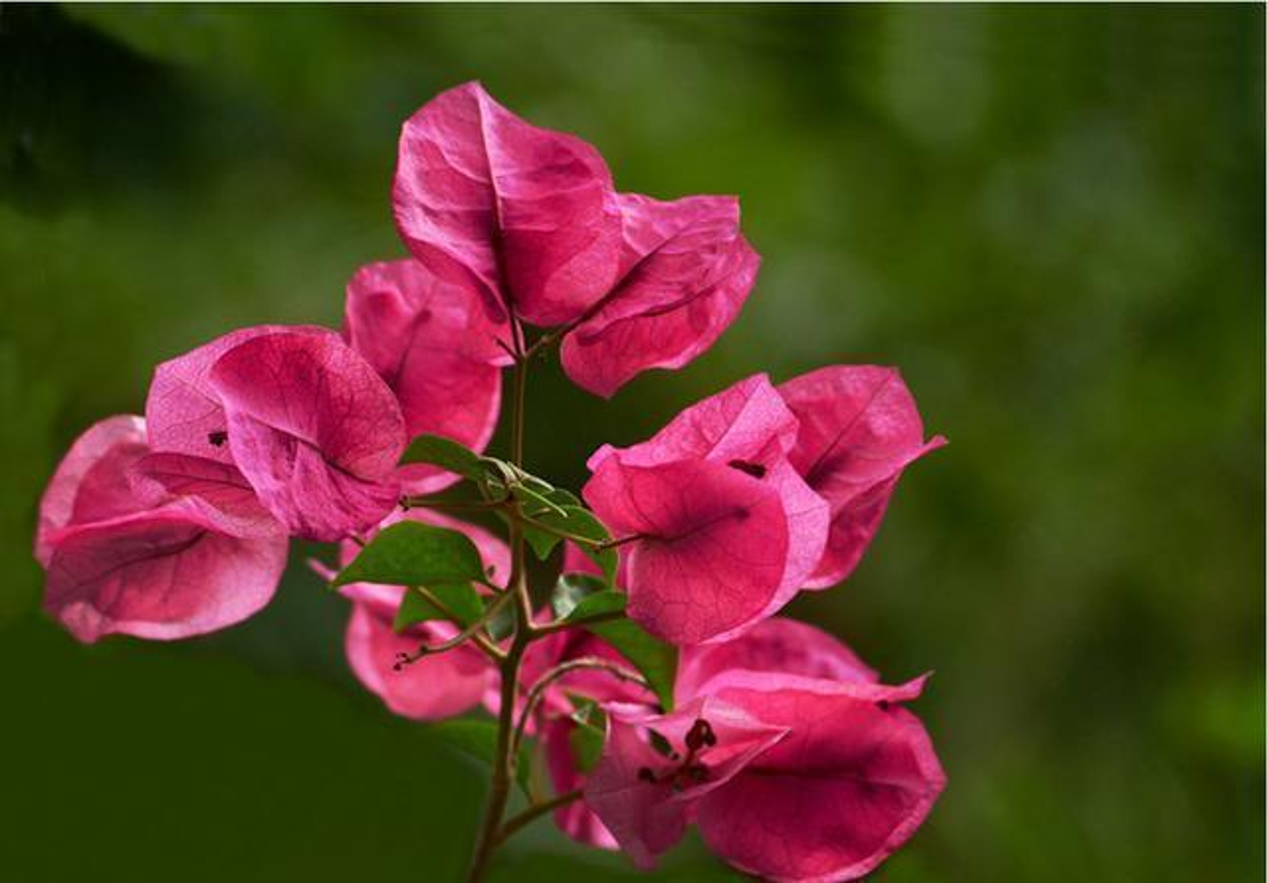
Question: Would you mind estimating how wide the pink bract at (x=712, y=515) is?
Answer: 3.1 cm.

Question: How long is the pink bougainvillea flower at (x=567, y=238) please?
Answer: 4.9 cm.

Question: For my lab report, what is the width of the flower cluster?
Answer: 11.3 cm.

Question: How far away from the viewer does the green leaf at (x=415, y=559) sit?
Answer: 29.2 cm.

